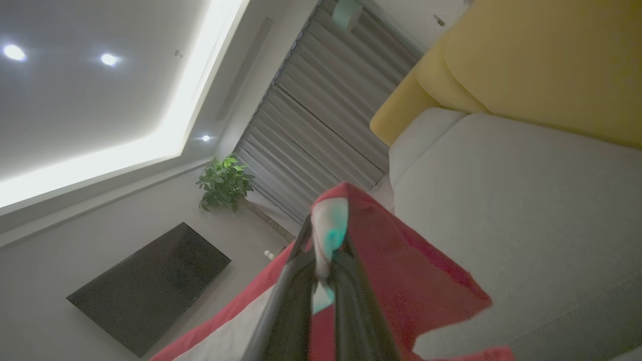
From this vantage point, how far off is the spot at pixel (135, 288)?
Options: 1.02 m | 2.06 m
2.06 m
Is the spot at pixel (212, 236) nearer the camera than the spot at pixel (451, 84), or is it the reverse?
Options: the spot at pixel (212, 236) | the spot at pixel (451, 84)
the spot at pixel (451, 84)
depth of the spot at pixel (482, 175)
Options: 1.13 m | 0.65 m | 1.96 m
0.65 m
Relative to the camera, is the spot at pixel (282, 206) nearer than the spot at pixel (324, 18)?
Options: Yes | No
No
